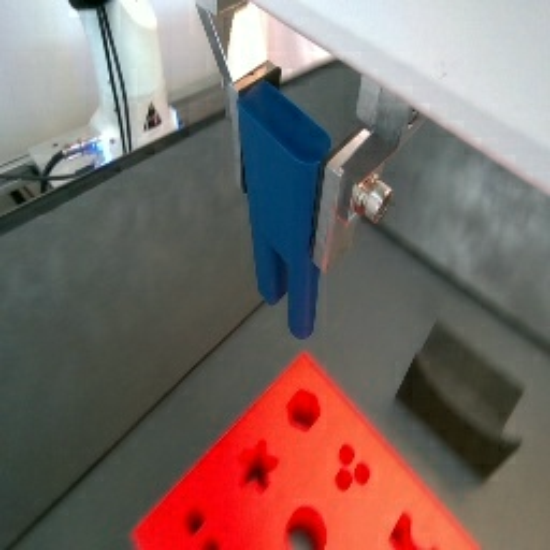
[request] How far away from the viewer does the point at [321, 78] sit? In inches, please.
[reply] 23.9
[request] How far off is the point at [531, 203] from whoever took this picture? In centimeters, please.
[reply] 53.0
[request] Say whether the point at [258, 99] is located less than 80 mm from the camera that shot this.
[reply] No.
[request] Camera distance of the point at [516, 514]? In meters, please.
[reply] 0.377
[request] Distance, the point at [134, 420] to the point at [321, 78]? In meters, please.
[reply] 0.516
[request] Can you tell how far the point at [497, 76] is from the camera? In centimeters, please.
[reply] 5.9
